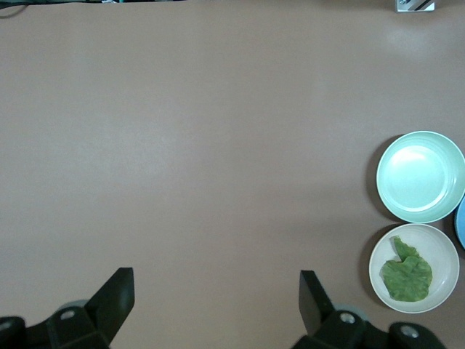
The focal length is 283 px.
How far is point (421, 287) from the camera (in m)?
0.60
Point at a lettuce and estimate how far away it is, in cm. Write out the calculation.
Location: (407, 273)
Endpoints: (398, 300), (416, 250)
Apparent size = √((416 - 398)² + (300 - 250)²) = 53 px
True size ≈ 11.8 cm
Depth = focal length · true size / apparent size = 283 · 11.8 / 53 = 63.0 cm
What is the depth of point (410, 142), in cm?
60.5
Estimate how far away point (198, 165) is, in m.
0.61
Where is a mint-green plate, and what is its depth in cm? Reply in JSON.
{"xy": [421, 177], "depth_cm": 61.3}
